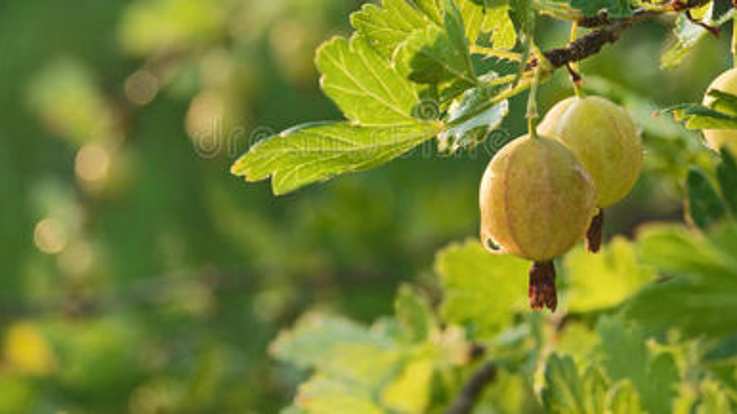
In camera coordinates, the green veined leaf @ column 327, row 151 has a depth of 0.22 m.
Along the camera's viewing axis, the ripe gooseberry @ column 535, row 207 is 0.21 m out.
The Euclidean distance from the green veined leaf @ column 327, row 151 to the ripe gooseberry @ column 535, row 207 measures 0.03 m.
